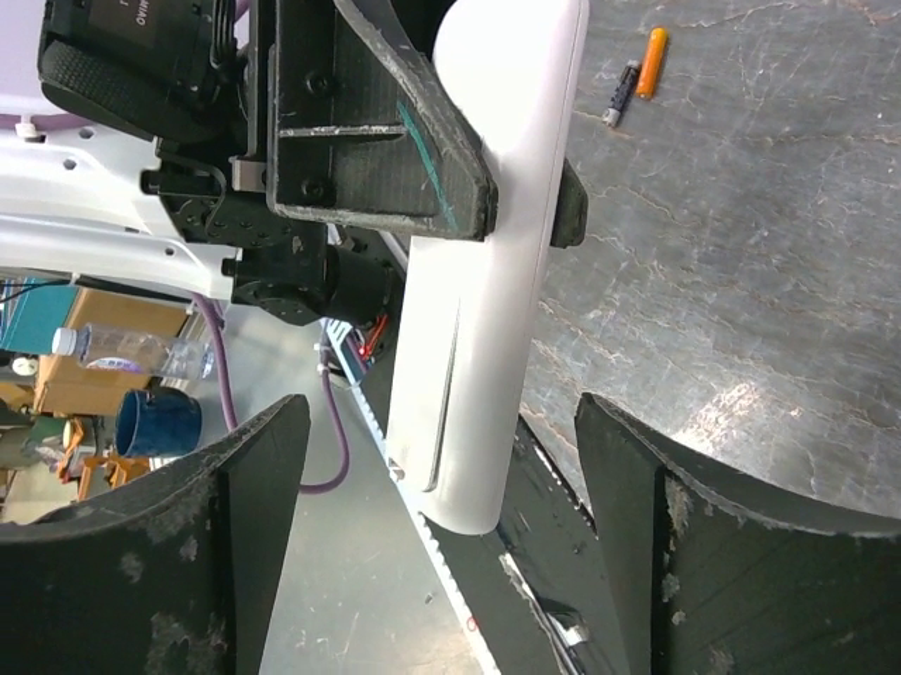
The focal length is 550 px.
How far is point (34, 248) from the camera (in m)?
0.34
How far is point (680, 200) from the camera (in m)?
0.33
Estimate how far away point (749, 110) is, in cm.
30.7
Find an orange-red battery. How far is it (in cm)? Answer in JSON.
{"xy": [658, 35], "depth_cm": 34.7}
